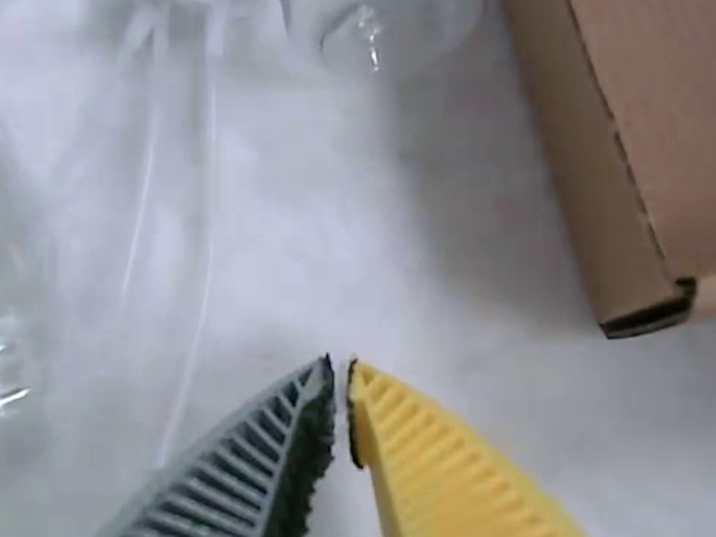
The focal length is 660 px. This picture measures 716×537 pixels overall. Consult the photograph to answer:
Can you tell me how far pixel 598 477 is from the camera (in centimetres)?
14.5

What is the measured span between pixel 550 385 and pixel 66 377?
112 mm

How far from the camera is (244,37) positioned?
161 mm

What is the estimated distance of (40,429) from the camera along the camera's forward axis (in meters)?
0.157

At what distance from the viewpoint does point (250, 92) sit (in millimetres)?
160

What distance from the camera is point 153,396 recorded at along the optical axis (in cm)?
15.6

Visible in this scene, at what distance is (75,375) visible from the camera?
0.158m

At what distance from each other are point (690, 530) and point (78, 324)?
5.71 inches

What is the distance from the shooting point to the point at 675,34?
0.138m

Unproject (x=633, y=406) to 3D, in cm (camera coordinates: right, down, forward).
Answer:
(6.0, 3.0, 14.5)

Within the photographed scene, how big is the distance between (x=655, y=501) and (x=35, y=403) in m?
0.142

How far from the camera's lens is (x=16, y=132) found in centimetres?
16.2

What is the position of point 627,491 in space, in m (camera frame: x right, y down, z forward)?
(0.058, 0.048, 0.144)

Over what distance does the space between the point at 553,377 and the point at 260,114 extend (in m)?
0.092
